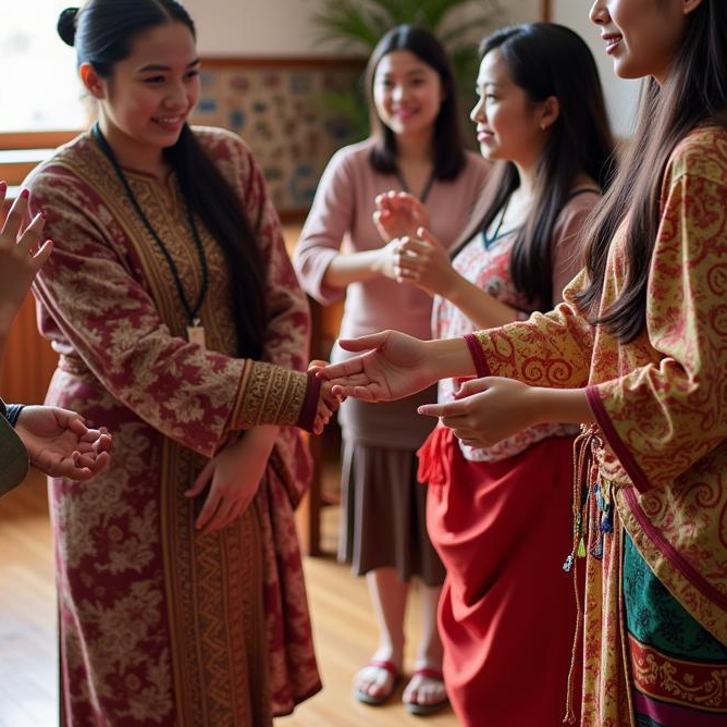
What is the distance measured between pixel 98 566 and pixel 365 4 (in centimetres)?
382

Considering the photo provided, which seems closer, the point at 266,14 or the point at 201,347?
the point at 201,347

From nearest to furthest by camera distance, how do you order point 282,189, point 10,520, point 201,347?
point 201,347, point 10,520, point 282,189

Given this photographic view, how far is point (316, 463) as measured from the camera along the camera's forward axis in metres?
4.33

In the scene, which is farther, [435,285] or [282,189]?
[282,189]

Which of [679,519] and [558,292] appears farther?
[558,292]

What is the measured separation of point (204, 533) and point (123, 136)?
0.70 m

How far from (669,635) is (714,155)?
0.57 meters

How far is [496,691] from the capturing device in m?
2.42

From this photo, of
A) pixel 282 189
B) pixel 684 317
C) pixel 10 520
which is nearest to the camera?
pixel 684 317

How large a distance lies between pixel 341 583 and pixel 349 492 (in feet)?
2.23

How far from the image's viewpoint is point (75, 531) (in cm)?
229

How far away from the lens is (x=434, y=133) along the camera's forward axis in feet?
11.2

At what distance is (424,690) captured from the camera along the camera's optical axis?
3315 millimetres

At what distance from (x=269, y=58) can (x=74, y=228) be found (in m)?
3.37

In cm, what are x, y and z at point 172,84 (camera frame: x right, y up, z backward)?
(-32, 47, -227)

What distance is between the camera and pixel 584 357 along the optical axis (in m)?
1.97

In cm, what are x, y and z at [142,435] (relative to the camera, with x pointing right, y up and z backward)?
(-37, -12, -228)

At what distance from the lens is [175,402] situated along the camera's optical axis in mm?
2159

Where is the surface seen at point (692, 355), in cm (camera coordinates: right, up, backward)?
(37, 1, -151)

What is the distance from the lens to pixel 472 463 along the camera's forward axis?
246 cm

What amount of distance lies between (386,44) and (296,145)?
7.40ft

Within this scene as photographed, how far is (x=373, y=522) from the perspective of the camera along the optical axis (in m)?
3.45
